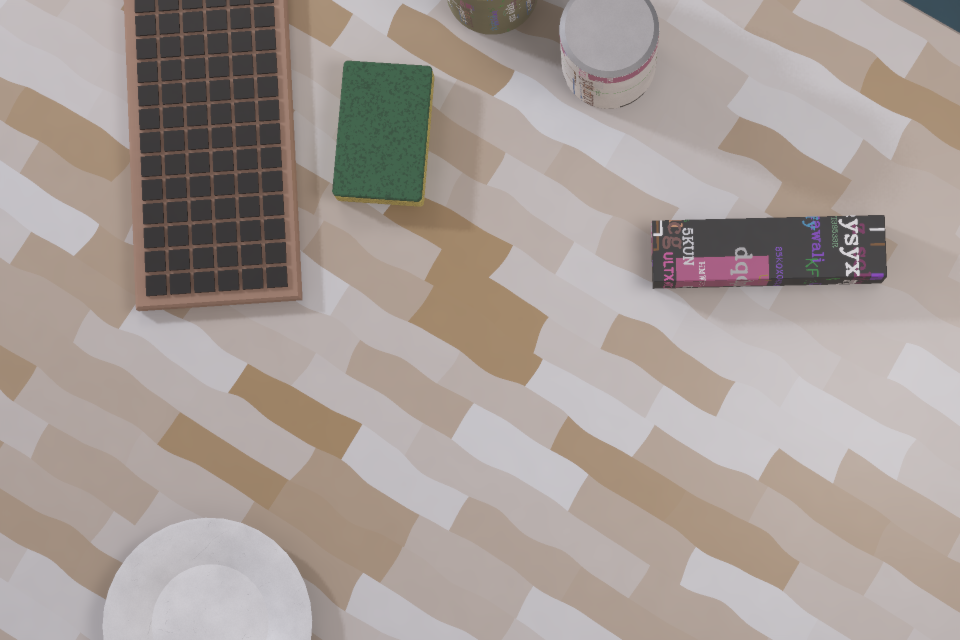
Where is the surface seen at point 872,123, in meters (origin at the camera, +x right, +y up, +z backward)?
(0.307, 0.154, -1.722)

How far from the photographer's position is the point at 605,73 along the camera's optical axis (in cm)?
162.8

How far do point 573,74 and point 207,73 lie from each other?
29.6cm

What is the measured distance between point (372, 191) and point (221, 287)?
0.458 feet

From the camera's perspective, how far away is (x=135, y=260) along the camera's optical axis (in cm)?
172.5

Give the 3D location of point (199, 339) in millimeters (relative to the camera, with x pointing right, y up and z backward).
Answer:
(-220, -15, -1728)

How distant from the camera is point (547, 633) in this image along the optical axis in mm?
1683

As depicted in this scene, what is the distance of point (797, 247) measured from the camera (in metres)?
1.676

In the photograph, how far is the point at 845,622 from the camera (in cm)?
167.2

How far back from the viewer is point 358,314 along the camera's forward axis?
1724mm

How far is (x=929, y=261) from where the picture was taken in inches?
67.12

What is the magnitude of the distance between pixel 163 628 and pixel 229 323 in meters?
0.242

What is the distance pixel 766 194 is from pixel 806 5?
155mm

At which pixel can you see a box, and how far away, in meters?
[768, 251], 1.676 meters

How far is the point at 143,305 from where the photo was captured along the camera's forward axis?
1.720 meters

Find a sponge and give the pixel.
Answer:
(383,133)
